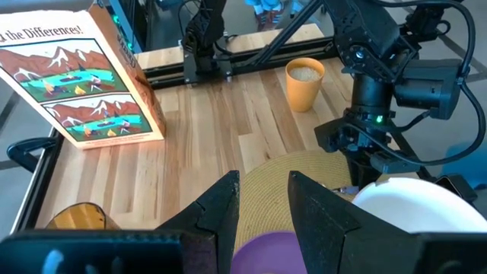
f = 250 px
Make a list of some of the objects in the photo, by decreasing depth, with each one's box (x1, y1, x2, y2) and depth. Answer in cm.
- orange cup: [285, 58, 325, 112], 52.6 cm
- round woven placemat: [235, 151, 351, 250], 44.3 cm
- cereal box: [0, 2, 165, 148], 39.1 cm
- purple plate: [231, 231, 307, 274], 38.7 cm

